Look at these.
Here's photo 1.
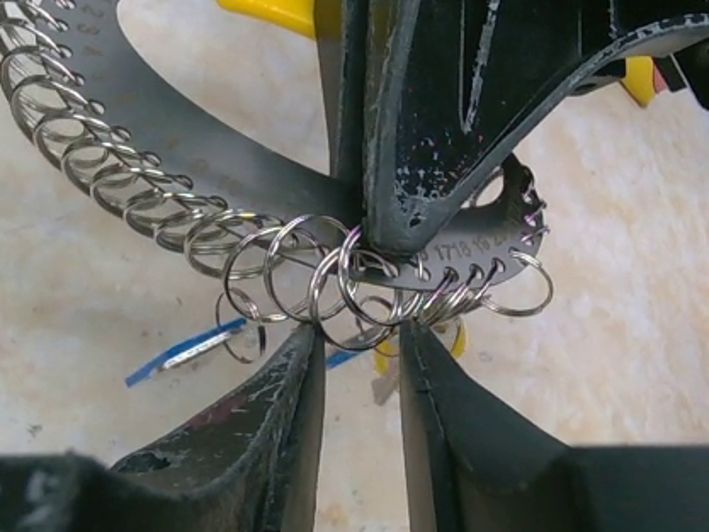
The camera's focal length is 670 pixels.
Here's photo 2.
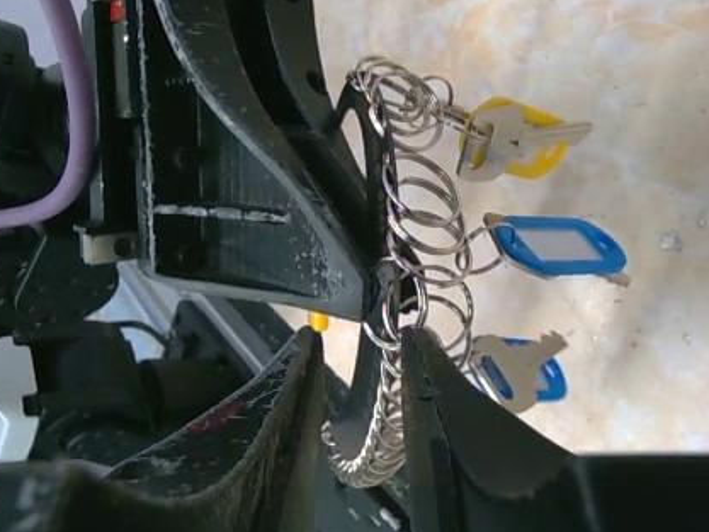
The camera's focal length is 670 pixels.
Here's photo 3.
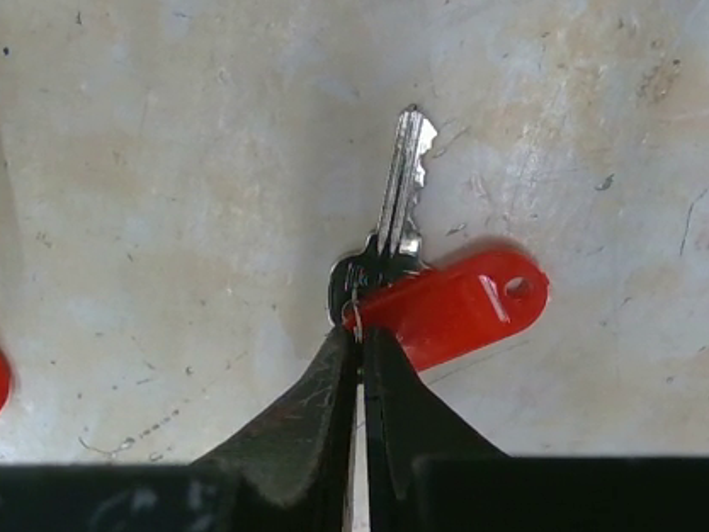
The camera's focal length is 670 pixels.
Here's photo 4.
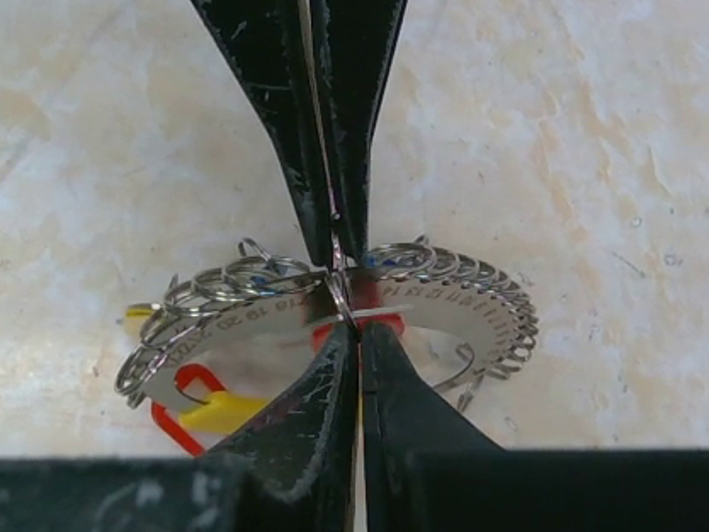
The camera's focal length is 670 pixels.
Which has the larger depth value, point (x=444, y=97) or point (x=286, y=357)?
Point (x=444, y=97)
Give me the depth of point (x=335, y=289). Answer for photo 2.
Approximately 16.8 cm
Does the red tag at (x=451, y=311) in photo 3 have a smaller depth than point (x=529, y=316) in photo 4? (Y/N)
Y
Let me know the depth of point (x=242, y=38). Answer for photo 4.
Approximately 11.2 cm
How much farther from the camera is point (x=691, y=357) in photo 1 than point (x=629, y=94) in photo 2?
23.1 cm
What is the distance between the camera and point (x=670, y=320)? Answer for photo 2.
Approximately 26.4 cm
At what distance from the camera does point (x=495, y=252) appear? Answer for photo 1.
Approximately 16.9 cm
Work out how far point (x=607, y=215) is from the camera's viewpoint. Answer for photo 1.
Approximately 50.0 cm
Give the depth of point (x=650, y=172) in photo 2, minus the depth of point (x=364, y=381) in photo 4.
16.5 cm
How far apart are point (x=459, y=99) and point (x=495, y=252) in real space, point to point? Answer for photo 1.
Approximately 4.2 cm
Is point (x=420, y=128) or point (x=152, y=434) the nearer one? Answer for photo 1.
Point (x=420, y=128)
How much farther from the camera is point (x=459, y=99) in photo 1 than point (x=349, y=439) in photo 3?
6.3 cm
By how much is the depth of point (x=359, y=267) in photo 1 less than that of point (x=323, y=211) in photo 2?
2.5 cm
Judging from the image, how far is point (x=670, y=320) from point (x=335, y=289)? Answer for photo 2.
Approximately 16.5 cm
